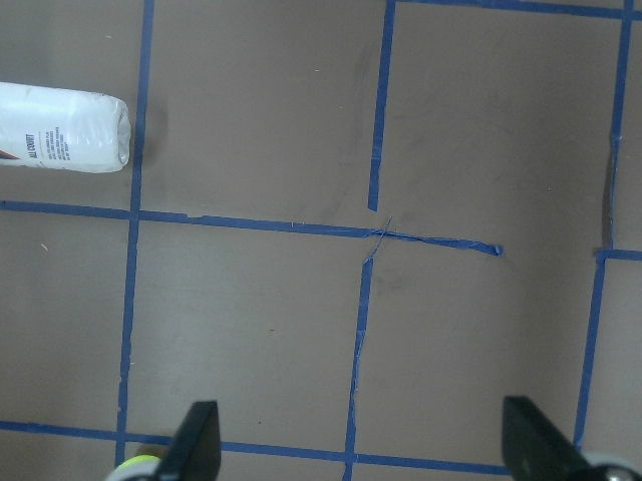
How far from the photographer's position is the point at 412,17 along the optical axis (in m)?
0.46

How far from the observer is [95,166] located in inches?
16.67

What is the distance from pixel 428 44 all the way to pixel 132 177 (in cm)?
32.8

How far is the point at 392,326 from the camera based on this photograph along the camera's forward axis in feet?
1.58

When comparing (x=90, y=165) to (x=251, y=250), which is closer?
(x=90, y=165)

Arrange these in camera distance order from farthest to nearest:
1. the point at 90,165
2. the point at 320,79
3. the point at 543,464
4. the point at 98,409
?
the point at 98,409, the point at 320,79, the point at 90,165, the point at 543,464

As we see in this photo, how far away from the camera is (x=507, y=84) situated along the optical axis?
18.25 inches

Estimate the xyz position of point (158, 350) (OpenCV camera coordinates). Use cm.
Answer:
(-17.2, 11.4, 49.1)

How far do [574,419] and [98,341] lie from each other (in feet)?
1.66

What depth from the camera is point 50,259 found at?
0.49m

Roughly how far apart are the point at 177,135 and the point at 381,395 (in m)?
0.34

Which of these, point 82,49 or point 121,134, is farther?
point 82,49

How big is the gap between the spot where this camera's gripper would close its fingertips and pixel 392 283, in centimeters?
32.6

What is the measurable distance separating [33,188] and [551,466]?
52.4 cm

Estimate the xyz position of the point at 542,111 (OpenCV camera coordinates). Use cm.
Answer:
(22.0, -13.1, 46.4)

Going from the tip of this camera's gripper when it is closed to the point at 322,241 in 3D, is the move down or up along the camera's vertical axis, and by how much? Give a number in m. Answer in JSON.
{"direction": "up", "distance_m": 0.059}

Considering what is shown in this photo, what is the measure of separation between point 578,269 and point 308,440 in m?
0.33

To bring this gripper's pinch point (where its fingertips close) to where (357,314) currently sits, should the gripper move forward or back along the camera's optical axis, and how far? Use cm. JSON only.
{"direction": "forward", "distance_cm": 32.3}

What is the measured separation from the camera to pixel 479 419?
0.49 metres

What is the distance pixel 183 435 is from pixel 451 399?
418 mm

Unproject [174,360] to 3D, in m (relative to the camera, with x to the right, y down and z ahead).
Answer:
(-0.156, 0.125, 0.491)

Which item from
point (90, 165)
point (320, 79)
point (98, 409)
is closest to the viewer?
point (90, 165)

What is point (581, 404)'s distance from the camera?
485 millimetres

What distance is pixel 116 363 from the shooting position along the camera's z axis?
493mm

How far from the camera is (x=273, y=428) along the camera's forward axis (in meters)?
0.49

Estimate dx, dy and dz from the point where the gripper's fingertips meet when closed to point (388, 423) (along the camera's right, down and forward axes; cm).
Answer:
(5.8, 13.4, 33.0)
